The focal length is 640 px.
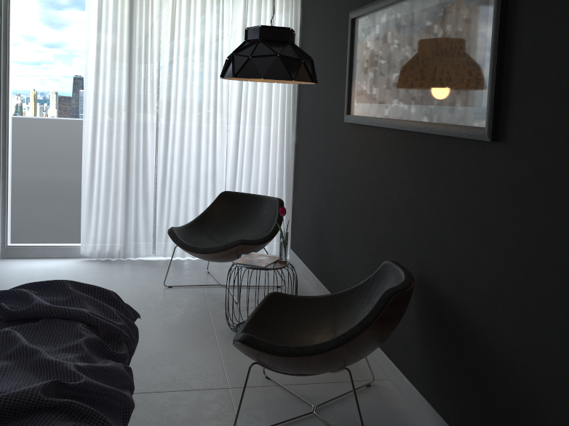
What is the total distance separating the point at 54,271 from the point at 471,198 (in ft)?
12.4

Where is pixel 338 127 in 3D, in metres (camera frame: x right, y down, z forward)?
(0.38, -0.60, 4.49)

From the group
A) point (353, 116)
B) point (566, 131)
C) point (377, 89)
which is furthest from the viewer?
point (353, 116)

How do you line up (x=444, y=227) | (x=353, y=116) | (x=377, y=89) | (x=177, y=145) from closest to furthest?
(x=444, y=227) → (x=377, y=89) → (x=353, y=116) → (x=177, y=145)

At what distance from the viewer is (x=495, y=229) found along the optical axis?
2.41 meters

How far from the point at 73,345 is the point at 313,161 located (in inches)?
125

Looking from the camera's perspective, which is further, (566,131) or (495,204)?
(495,204)

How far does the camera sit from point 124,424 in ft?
7.42

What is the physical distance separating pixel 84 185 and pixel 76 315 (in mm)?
3314

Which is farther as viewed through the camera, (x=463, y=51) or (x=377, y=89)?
(x=377, y=89)

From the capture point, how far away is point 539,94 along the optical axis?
6.95 feet

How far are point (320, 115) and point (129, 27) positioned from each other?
1.82 meters

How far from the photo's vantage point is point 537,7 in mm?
2120

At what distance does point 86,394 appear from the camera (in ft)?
6.88

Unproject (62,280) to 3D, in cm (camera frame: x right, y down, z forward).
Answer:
(-92, 28, 276)

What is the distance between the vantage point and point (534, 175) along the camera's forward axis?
2154mm

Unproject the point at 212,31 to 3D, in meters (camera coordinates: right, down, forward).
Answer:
(-0.63, -1.59, 5.56)

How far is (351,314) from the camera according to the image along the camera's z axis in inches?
128

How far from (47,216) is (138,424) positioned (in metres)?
3.22

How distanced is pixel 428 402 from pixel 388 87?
1.65 metres

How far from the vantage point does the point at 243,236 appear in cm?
516

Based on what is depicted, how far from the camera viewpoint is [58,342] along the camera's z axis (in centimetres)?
236

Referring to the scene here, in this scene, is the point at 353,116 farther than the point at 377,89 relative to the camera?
Yes
